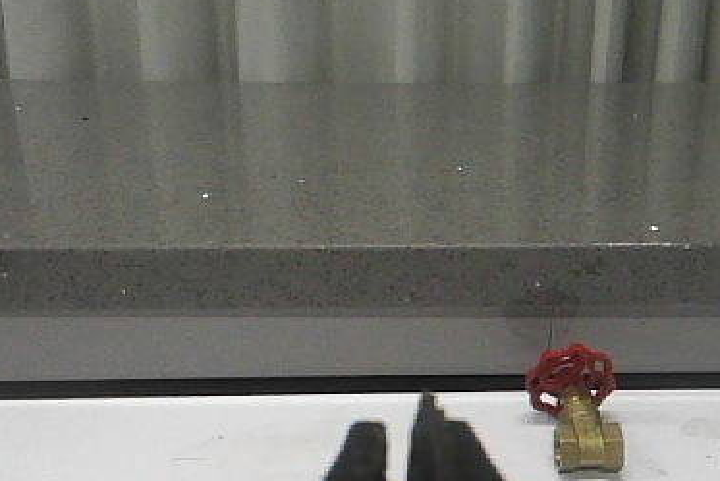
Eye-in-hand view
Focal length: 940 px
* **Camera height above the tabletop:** 266 millimeters
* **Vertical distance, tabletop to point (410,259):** 85 millimeters
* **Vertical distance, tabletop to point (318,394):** 0 millimeters
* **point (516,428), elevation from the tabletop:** 0 millimeters
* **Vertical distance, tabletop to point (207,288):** 67 millimeters
